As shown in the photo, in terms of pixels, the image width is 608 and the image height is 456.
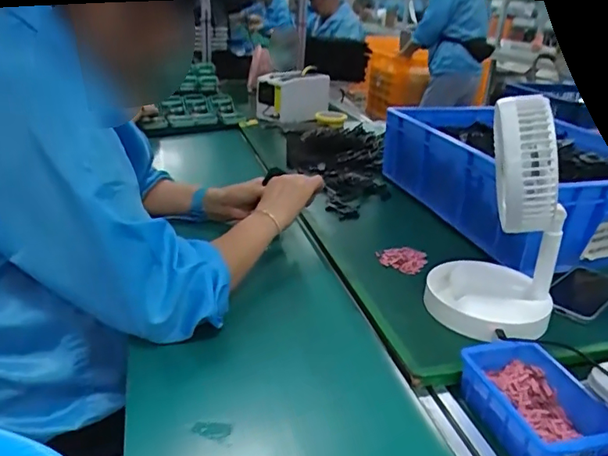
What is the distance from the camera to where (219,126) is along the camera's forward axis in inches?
53.70

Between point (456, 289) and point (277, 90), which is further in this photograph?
point (277, 90)

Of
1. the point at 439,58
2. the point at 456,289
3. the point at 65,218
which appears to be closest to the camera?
the point at 65,218

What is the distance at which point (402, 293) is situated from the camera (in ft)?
2.351

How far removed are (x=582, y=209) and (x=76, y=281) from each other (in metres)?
0.661

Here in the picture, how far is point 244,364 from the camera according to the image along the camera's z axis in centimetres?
71.0

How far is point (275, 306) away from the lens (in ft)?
2.458

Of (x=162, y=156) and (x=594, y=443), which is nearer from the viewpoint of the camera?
(x=594, y=443)

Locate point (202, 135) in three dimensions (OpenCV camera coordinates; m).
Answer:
(-0.253, -0.230, 1.308)

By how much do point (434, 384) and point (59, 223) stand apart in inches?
17.51

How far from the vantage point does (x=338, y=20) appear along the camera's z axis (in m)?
2.070

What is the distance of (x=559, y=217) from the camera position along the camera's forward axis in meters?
0.597

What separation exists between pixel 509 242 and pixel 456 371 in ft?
0.771

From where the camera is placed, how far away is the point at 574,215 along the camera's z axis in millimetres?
717

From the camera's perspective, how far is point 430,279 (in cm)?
70.2

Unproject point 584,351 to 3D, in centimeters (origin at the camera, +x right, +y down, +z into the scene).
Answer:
(33.2, 14.7, 62.4)

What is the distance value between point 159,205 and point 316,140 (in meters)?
0.409

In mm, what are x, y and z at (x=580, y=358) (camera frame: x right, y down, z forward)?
(318, 151, 606)

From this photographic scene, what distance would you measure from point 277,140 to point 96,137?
0.841 metres

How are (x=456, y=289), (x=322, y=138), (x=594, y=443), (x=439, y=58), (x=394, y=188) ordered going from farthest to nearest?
(x=439, y=58)
(x=322, y=138)
(x=394, y=188)
(x=456, y=289)
(x=594, y=443)

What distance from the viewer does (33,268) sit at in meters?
0.625

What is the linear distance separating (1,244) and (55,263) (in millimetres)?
61

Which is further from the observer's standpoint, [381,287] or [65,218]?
[381,287]
